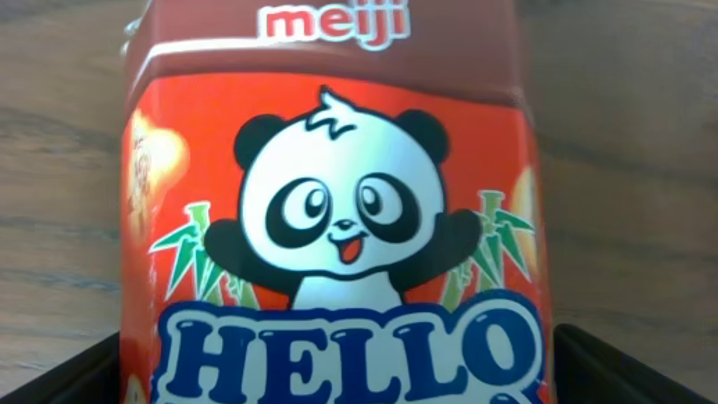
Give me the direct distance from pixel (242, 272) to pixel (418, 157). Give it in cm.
About 3.1 cm.
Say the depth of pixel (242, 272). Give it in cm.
About 6.4 cm.
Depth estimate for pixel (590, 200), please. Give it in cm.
About 11.6 cm.
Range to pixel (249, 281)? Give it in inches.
About 2.5 in.
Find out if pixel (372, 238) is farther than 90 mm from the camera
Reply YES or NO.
NO.
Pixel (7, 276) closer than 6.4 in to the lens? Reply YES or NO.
YES.
